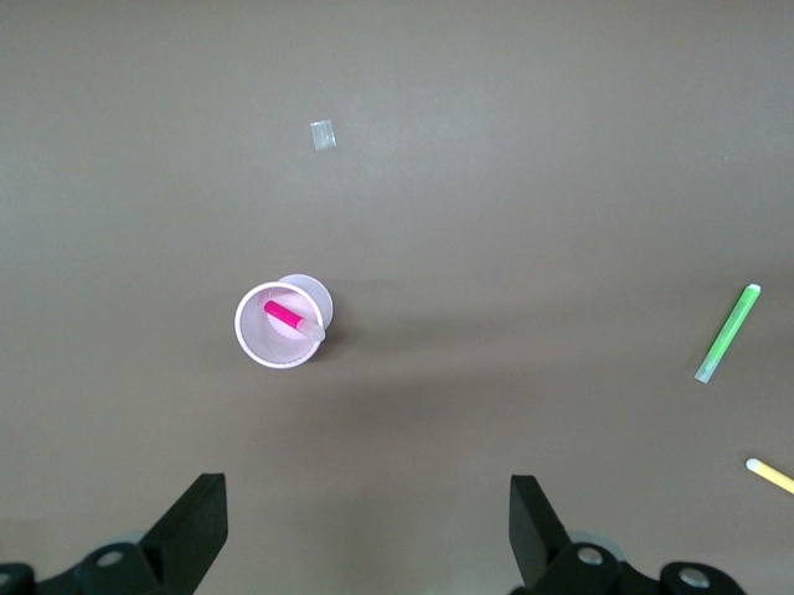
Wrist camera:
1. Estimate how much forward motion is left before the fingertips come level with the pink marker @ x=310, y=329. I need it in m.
0.321m ahead.
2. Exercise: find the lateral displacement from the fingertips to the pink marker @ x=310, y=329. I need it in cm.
Best guess: 8.1cm left.
